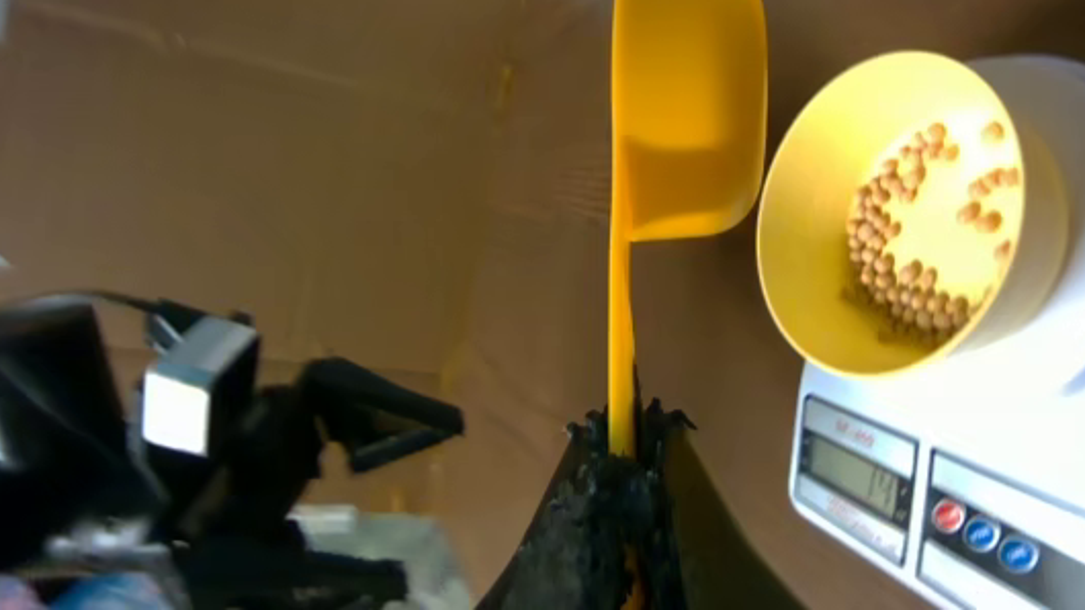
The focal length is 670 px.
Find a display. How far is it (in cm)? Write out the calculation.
Location: (842, 467)
Edges: (812, 456), (896, 498)
Apparent size = √((896 - 812)² + (498 - 456)²) = 94 px
True size ≈ 4.5 cm
Depth = focal length · true size / apparent size = 670 · 4.5 / 94 = 32.1 cm
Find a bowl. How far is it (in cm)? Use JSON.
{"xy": [905, 91], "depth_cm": 24.9}
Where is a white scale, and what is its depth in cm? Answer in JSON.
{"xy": [981, 467], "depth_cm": 25.0}
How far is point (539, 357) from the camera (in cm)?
70.0
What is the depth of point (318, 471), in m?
0.353
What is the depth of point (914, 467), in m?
0.276
